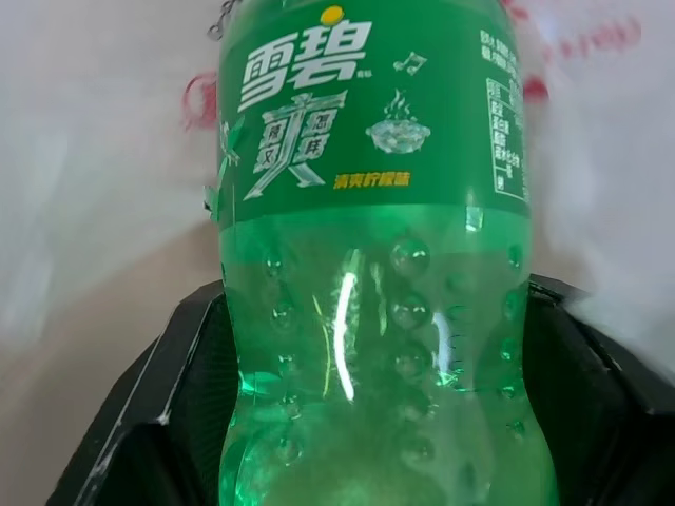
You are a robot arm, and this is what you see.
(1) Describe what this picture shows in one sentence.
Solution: A green Sprite bottle with Chinese writing on its label is between the black jaws of a gripper, with a whitish surface with red markings behind it.
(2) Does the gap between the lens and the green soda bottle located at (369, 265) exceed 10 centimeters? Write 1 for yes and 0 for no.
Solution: 0
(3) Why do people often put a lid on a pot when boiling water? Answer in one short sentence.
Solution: A lid traps heat, so the water boils faster.
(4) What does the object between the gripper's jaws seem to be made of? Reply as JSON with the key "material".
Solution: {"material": "plastic"}
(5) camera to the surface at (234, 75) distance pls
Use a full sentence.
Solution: The surface at (234, 75) lies at roughly 7.9 centimeters from the camera.
